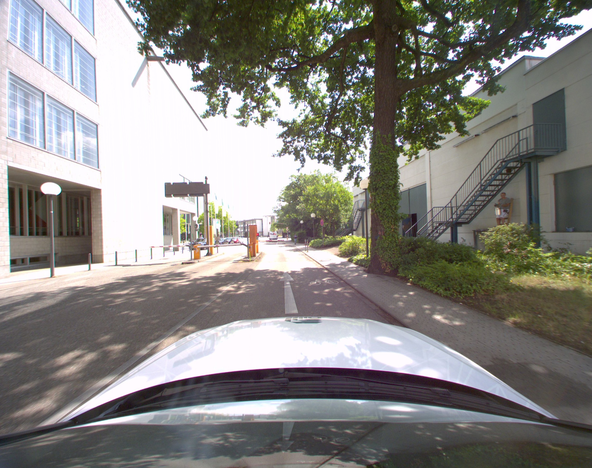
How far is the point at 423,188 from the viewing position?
16.6 metres

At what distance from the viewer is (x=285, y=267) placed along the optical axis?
1006 centimetres

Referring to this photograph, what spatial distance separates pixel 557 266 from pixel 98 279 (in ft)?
47.1

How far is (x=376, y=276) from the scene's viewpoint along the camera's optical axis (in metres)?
7.08

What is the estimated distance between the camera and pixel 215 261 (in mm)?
13178

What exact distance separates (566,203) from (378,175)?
7.59 metres

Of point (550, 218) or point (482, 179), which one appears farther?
point (482, 179)

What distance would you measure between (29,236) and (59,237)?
173cm

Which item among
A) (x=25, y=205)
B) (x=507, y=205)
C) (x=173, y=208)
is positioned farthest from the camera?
(x=173, y=208)

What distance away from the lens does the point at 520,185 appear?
985 cm

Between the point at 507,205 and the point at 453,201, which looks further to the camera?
the point at 453,201

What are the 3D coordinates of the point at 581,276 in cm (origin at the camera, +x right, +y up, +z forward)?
(628, -97, 494)

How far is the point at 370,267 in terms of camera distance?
7.71 metres

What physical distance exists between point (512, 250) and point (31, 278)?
17.1m

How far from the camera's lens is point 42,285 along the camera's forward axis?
7.49 metres

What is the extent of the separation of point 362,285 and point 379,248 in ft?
5.68

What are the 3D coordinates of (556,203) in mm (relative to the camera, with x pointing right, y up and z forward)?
(9992, 1136, 8631)

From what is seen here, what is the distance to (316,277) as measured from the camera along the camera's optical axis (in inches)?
297

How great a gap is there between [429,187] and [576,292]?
13.1 meters

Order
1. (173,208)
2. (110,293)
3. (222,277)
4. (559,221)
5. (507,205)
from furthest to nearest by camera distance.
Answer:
(173,208)
(507,205)
(559,221)
(222,277)
(110,293)

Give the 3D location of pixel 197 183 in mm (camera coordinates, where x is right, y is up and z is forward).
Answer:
(-7355, 3486, 15929)

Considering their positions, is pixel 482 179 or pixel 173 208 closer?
pixel 482 179

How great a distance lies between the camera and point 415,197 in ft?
57.7
